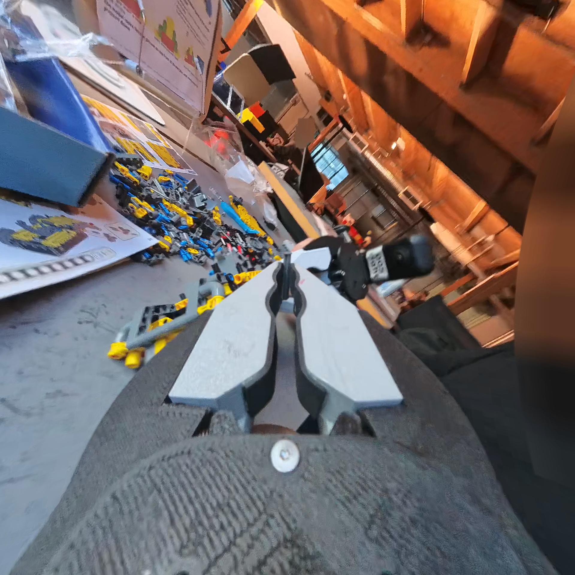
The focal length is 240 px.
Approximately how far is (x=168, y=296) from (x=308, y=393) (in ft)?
0.650

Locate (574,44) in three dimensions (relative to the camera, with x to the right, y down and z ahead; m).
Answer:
(2.782, -2.358, 2.338)

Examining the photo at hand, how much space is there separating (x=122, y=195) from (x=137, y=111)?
341 millimetres

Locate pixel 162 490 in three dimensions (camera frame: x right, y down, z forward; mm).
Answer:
(-23, 38, 45)

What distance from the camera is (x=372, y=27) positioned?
4.092 m

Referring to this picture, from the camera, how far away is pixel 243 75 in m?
1.709

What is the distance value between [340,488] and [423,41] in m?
5.708

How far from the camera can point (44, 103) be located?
8.71 inches

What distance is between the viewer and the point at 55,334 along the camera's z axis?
141 millimetres

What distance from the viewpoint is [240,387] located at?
0.067 m

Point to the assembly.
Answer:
(174, 320)

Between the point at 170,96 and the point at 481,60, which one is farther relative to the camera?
the point at 481,60

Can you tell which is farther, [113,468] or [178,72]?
[178,72]

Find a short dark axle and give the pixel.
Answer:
(286, 252)

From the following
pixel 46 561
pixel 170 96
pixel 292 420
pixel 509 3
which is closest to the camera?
pixel 46 561

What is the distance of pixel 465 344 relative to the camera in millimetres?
1152

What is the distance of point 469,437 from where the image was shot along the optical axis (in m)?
0.056

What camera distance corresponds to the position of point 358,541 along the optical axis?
40 mm
